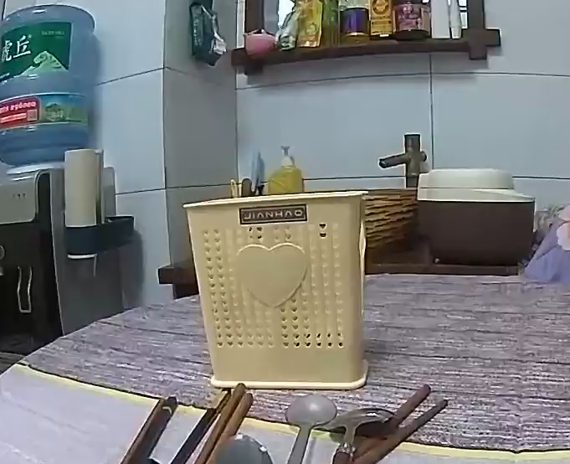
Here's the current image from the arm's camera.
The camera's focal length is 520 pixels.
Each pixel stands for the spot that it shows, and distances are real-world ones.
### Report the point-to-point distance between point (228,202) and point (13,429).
About 25.5 centimeters, straight-line.

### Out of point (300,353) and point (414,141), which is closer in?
Point (300,353) is closest.

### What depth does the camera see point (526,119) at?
Depth: 130.4 centimeters.

